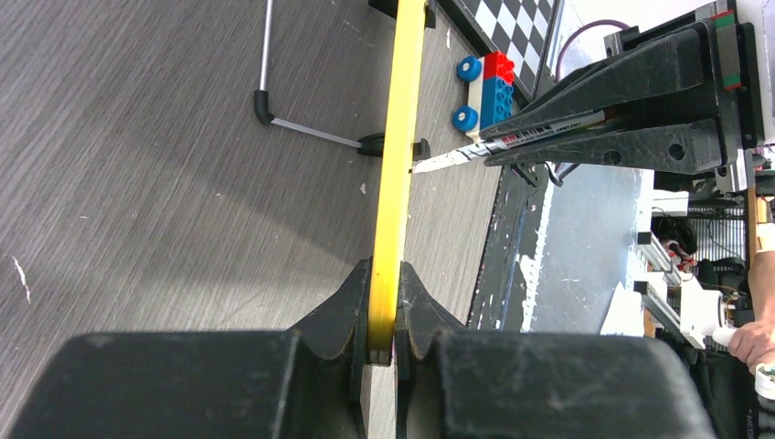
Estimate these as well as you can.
Question: After mirroring the image left-to-right, on which side of the gripper, left or right, would the marker @ <474, 151> sit?
Answer: left

Question: Judging by the camera image, is 'the gripper is not to the left of the marker @ <474, 151>' false or true?
Answer: false

Question: In a Cartesian frame with y pointing up over the image, would subtracting the y of the yellow strip @ <410, 20> from the y of the marker @ <474, 151> give a negative or positive number?
Answer: negative

